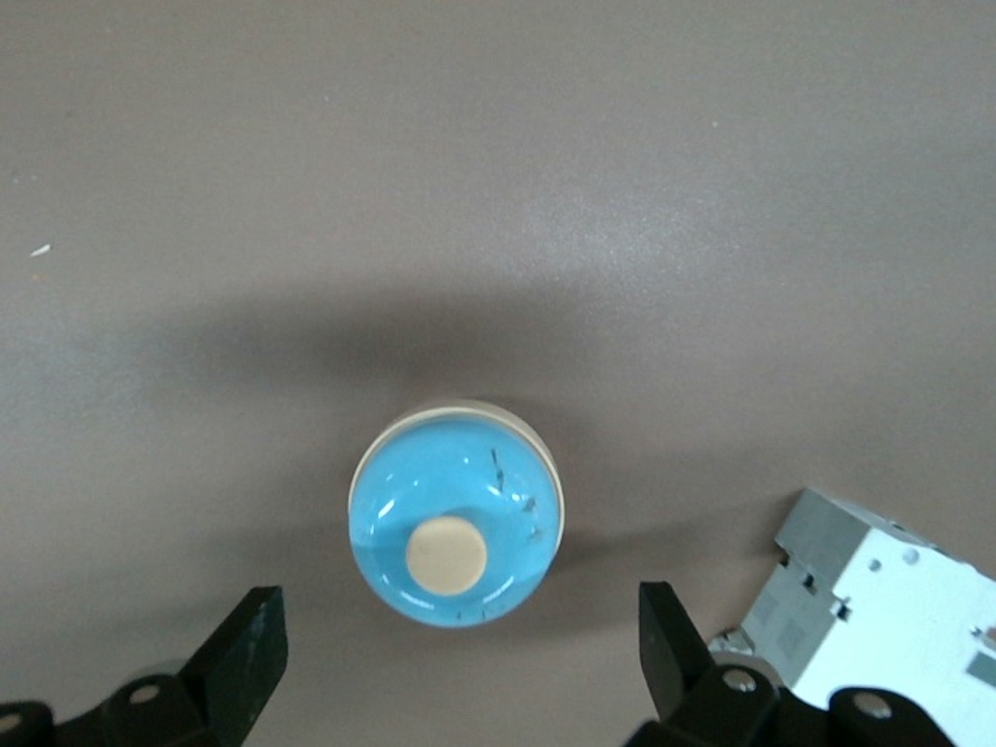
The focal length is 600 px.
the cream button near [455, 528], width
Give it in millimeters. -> roughly 20 millimeters
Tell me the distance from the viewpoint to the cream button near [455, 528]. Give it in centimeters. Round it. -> Around 15 centimeters.
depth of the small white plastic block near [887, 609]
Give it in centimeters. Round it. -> Its depth is about 16 centimeters.
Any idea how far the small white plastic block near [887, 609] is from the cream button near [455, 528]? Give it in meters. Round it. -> roughly 0.11 meters
